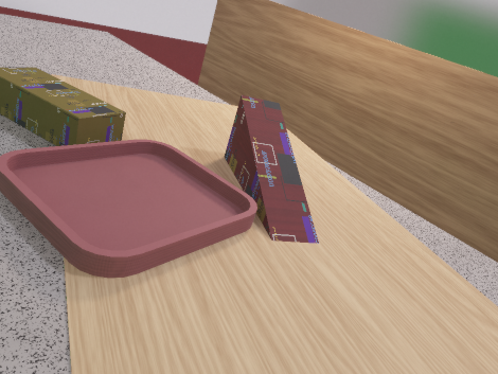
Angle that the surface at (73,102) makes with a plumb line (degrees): 90
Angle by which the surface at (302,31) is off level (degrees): 90
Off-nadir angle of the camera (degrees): 66
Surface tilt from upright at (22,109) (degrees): 0
